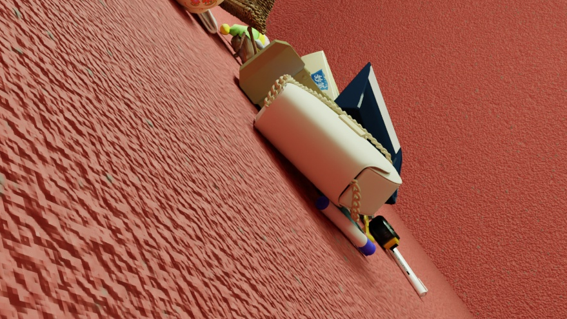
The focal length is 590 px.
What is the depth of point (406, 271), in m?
1.18
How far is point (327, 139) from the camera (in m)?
0.77
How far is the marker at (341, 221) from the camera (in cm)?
80.8
